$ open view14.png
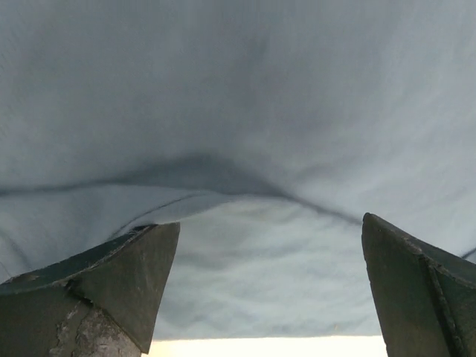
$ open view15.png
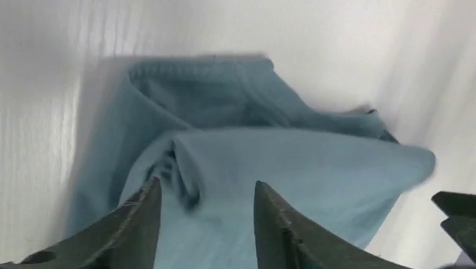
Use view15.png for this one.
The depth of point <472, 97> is 46.1 cm.
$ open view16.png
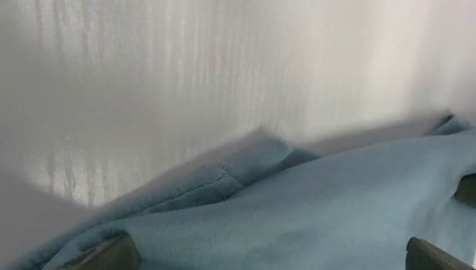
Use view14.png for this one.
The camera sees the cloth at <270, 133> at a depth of 15.4 cm.
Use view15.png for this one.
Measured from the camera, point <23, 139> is 17.4 cm away.
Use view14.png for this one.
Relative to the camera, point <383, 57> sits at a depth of 14.9 cm.
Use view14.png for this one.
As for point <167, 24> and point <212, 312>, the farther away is point <212, 312>.
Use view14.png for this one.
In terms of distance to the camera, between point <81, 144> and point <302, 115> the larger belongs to point <302, 115>.
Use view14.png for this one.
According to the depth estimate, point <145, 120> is 13.1 cm from the camera.
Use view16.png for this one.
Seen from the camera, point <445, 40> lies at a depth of 23.9 cm.
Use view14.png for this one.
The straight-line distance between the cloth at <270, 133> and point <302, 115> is 1.8 cm.
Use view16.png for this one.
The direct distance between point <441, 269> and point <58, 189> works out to 10.1 cm.
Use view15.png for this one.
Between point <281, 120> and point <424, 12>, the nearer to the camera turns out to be point <281, 120>.
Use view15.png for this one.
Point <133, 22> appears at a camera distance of 18.6 cm.
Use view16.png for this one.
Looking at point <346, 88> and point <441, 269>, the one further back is point <346, 88>.
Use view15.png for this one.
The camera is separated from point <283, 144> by 26.0 cm.
